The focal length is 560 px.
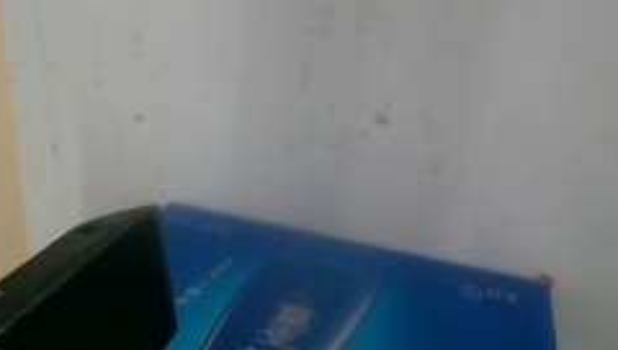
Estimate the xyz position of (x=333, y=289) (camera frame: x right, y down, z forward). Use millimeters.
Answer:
(13, 59, 284)

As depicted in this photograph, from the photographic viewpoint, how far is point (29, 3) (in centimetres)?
36.6

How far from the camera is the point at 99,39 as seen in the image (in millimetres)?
359

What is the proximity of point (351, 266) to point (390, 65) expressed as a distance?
113mm

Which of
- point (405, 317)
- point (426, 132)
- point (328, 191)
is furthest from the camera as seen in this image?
point (328, 191)

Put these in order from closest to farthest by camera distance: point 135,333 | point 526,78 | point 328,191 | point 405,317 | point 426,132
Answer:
point 135,333 < point 405,317 < point 526,78 < point 426,132 < point 328,191

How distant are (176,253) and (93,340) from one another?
235 millimetres

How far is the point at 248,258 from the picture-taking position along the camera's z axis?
309 millimetres

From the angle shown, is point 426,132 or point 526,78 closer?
point 526,78

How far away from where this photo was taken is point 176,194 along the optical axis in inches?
14.70

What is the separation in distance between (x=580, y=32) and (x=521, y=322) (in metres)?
0.150

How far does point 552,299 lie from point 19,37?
0.364 metres

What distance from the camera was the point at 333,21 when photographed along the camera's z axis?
30.9 centimetres

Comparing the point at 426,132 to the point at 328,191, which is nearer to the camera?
the point at 426,132

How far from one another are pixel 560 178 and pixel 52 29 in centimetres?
31.4

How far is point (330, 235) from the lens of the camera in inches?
13.60

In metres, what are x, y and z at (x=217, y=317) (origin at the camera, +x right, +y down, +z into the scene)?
(-0.040, 0.064, 0.254)

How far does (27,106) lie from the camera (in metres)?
0.390

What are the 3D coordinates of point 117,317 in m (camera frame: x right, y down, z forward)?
(-0.027, 0.021, 0.083)

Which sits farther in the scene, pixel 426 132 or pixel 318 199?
pixel 318 199

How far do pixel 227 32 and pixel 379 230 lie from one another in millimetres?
144

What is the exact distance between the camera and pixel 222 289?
10.88 inches

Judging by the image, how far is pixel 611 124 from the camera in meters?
0.275
